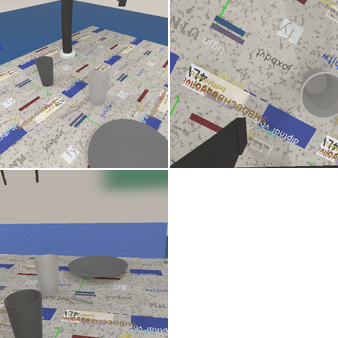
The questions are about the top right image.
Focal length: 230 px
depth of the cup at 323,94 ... 43.2 centimetres
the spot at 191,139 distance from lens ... 51.1 centimetres
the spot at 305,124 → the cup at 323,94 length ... 8.0 centimetres
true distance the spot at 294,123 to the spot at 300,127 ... 1.6 centimetres
